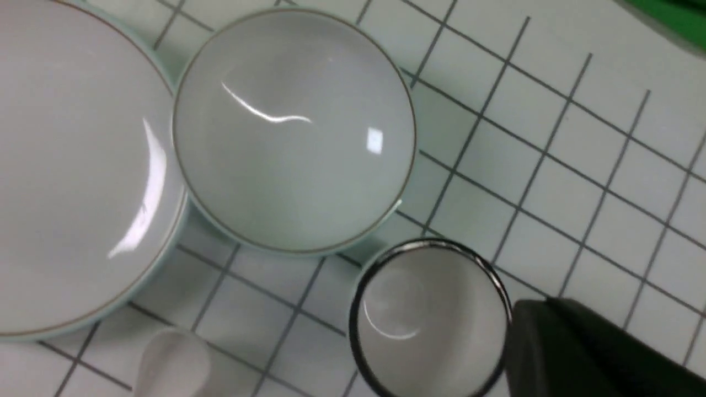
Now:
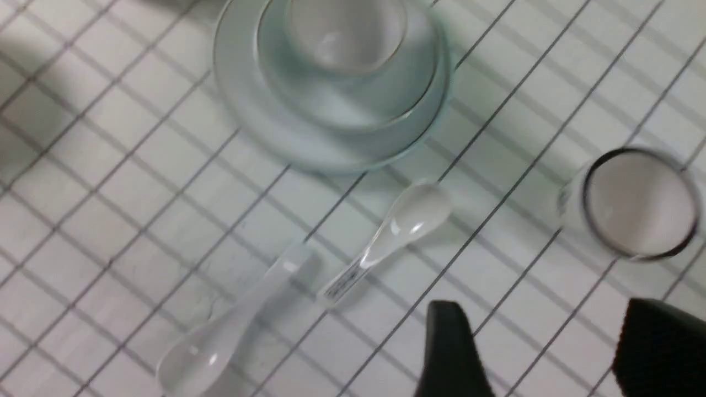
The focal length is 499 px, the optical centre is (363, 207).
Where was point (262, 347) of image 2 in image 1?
out of view
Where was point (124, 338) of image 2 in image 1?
out of view
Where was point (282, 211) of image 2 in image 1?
out of view
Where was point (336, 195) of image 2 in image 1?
[67, 360]
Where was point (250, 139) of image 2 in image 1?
out of view
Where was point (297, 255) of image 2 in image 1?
out of view
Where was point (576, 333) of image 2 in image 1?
out of view
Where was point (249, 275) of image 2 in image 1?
out of view
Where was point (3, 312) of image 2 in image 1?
out of view
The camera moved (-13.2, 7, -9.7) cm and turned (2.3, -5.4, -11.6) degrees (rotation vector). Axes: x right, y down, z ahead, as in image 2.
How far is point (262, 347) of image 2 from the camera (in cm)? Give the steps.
In image 1: out of view, so can't triangulate
Depth by eye ≈ 37.1 cm
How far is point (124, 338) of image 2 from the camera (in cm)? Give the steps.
In image 1: out of view, so can't triangulate
Depth by eye ≈ 36.5 cm
